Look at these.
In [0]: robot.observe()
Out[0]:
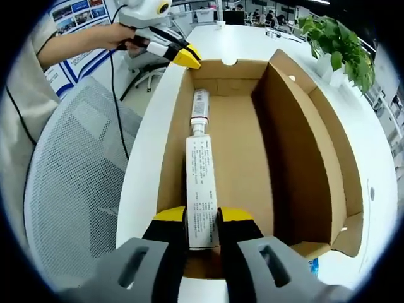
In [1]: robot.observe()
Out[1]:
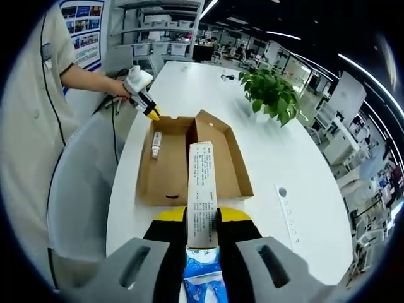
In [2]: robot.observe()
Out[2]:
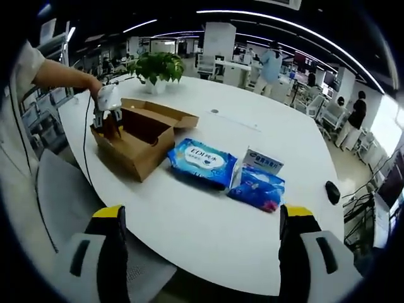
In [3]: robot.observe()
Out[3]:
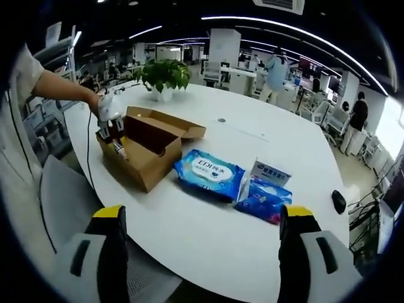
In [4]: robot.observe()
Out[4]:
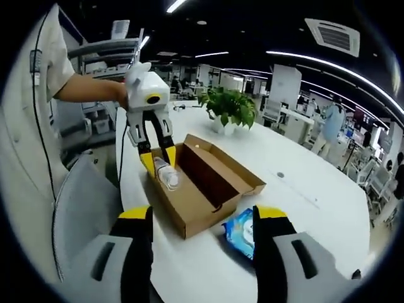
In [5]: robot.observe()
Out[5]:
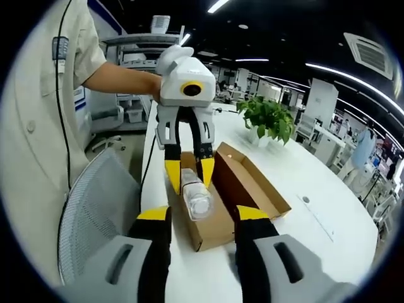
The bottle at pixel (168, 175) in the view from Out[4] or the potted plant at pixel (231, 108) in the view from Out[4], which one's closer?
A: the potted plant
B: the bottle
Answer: B: the bottle
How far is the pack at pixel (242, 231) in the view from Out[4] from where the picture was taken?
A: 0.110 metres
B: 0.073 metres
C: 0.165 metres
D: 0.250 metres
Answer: D: 0.250 metres
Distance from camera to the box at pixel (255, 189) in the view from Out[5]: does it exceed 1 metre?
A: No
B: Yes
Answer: A: No
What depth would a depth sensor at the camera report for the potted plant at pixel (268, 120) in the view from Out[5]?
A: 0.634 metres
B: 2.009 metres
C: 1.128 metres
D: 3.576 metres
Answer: A: 0.634 metres
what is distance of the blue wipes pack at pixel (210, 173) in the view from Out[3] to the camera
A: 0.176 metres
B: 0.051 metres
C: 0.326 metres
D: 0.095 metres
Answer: C: 0.326 metres
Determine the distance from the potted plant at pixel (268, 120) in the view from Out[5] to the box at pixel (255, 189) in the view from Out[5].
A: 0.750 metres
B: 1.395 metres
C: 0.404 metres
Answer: C: 0.404 metres
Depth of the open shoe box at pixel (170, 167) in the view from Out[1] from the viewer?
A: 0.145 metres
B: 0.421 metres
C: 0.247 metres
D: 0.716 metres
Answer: B: 0.421 metres
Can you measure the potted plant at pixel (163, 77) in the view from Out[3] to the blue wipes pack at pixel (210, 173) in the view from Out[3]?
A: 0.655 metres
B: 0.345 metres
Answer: A: 0.655 metres
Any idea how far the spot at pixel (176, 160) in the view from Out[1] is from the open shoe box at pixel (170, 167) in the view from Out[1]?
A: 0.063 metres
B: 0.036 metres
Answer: B: 0.036 metres
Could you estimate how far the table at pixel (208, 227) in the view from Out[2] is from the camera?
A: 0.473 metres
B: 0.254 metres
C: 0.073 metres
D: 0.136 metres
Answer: B: 0.254 metres
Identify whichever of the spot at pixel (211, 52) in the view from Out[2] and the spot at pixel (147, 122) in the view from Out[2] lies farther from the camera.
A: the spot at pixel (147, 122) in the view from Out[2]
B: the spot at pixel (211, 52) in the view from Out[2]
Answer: B: the spot at pixel (211, 52) in the view from Out[2]
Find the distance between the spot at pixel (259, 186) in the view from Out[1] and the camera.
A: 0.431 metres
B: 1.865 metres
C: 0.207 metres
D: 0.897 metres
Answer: A: 0.431 metres
